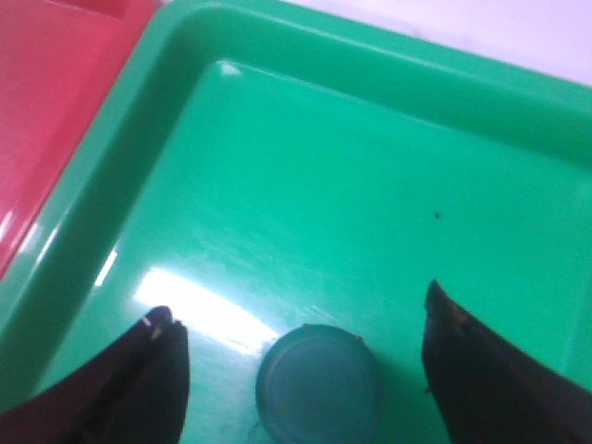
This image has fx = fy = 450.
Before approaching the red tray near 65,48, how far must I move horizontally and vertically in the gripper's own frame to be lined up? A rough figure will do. The sideways and vertical offset from the gripper's axis to the red tray near 65,48 is 14 centimetres left and 7 centimetres up.
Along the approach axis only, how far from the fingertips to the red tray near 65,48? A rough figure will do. In the gripper's forward direction, the gap from the tips to the red tray near 65,48 measures 19 centimetres.
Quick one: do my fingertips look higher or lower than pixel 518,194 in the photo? The fingertips are lower in the photo.
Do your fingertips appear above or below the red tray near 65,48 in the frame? The fingertips appear below the red tray near 65,48 in the frame.
